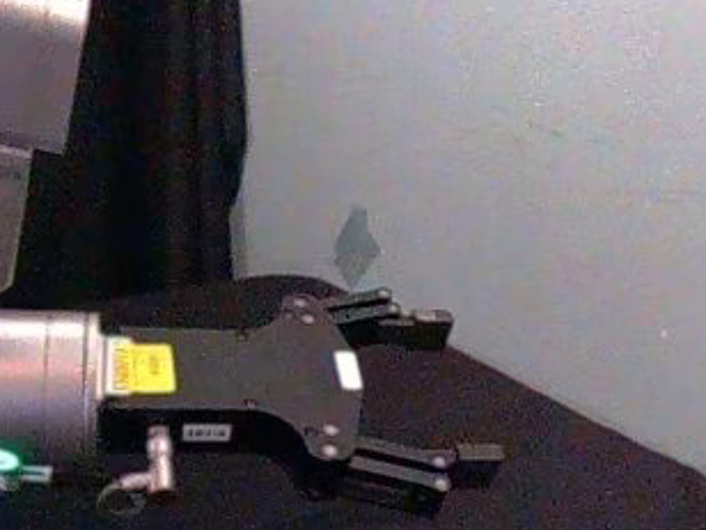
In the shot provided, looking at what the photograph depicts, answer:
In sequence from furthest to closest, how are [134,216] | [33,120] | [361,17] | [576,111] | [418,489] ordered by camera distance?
[134,216], [361,17], [576,111], [418,489], [33,120]

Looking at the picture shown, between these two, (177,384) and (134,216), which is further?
(134,216)

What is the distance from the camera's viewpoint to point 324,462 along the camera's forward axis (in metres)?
0.310

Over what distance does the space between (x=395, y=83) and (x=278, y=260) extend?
266 millimetres

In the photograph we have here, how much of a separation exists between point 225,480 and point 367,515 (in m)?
0.088

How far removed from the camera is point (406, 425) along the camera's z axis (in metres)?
0.593

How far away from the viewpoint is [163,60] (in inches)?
35.50

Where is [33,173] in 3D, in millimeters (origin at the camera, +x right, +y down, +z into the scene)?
(-318, -89, 913)

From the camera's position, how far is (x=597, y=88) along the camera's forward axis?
1.901ft

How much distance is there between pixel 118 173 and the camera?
3.078 ft

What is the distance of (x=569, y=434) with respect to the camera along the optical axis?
58.2 cm

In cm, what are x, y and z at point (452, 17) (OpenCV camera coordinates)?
(7.2, -17.8, 67.6)

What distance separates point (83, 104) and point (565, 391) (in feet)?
1.816

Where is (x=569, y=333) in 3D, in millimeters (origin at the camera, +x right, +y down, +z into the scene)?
(150, 48, 623)

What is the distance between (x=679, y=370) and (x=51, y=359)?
1.291ft

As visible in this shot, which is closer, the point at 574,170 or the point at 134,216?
the point at 574,170

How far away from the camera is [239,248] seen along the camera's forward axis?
1.003 metres

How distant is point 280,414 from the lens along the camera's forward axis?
1.056ft

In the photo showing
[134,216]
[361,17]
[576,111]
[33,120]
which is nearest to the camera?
[33,120]

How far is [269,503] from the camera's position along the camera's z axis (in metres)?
0.495

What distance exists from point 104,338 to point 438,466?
13.2 centimetres

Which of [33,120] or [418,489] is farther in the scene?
[418,489]

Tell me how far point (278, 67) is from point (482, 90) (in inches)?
11.03
